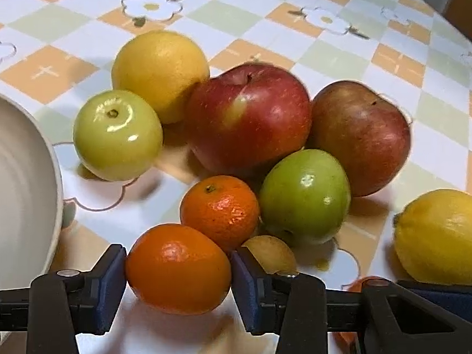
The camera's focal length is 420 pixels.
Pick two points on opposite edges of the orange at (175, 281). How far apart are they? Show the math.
Physical size ≈ 3.3 cm
Endpoints: (166, 312), (191, 228)
Size in the image = √((191 − 166)² + (312 − 228)²) = 88 px
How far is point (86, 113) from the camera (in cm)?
20.7
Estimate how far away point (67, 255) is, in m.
0.19
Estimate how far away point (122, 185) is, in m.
0.23
